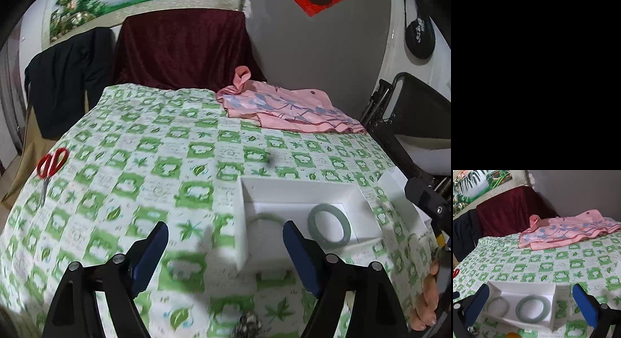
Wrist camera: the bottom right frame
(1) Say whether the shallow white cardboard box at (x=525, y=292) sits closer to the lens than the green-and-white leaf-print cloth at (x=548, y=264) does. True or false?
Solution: true
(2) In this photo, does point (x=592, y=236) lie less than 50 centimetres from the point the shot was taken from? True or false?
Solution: true
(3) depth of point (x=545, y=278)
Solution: ~27.3 centimetres
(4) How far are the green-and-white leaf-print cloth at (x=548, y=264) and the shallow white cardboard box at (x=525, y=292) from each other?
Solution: ~12.3 centimetres
